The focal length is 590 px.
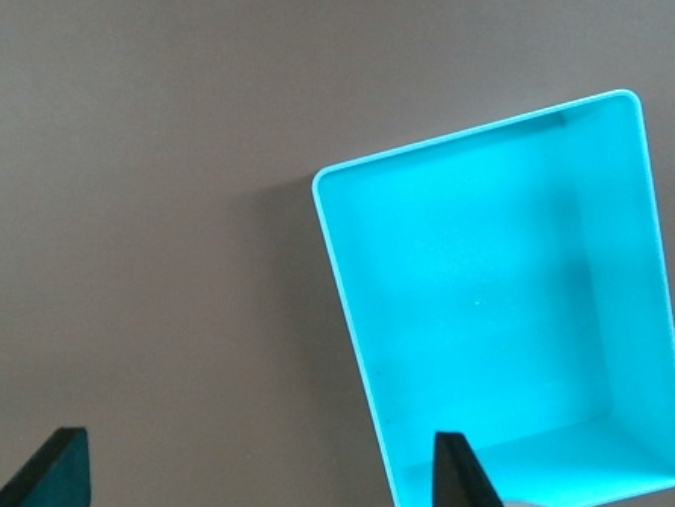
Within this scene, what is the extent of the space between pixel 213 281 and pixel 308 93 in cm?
18.6

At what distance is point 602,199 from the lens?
496mm

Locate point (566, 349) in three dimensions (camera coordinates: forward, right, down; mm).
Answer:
(564, 214, 90)

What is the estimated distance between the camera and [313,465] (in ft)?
1.871

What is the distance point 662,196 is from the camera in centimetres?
54.2

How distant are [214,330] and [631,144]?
0.372m

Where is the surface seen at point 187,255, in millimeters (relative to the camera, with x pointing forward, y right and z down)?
(516, -134, 2)

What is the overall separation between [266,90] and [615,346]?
0.385 meters

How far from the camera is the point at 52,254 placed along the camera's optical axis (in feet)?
1.659

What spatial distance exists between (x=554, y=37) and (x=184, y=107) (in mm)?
322

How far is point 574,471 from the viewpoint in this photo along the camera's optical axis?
0.521m

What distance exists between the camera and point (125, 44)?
1.557ft

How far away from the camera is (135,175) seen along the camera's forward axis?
0.498 metres

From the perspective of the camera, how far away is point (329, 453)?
1.867 ft

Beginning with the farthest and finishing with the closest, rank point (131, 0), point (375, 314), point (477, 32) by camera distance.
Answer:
point (375, 314) > point (477, 32) > point (131, 0)

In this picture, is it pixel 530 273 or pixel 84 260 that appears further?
pixel 530 273

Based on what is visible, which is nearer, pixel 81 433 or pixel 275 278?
pixel 81 433

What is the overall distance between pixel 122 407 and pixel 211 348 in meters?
0.103

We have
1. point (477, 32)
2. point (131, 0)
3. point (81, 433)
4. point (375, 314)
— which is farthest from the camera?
point (375, 314)

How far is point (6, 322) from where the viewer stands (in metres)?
0.515

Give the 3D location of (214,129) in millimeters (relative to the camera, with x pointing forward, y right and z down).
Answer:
(496, -106, -106)

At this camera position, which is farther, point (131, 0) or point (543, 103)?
point (543, 103)

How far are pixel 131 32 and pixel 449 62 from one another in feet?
0.886
